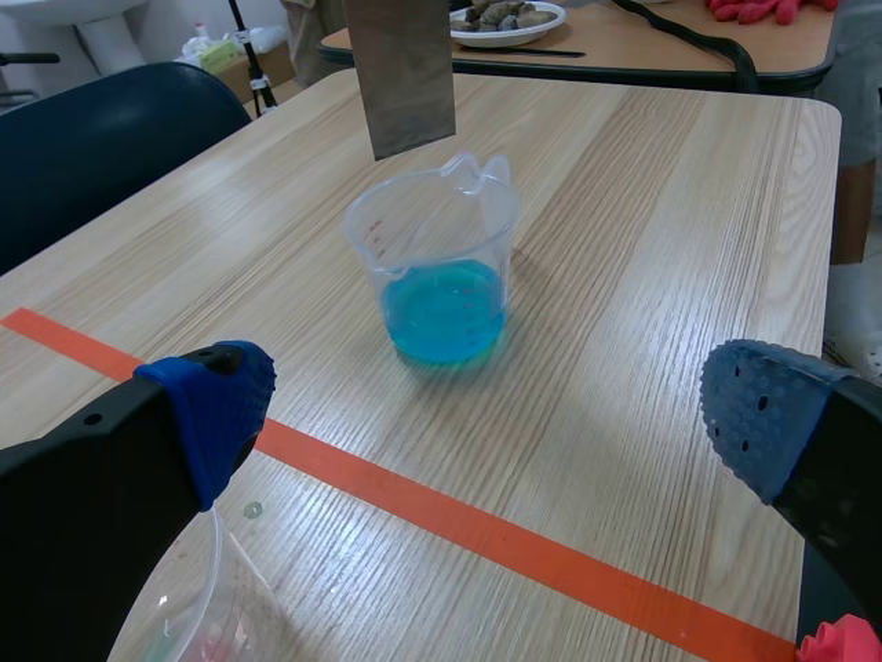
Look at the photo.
If you widened the canvas to add room next to the blue liquid on the side away from the strip, which edge would you extend, left or right?
(A) left
(B) right
A
If I put my fingers on the right side of the strip, from the camera's view, are they between the strip and the blue liquid?
(A) yes
(B) no
B
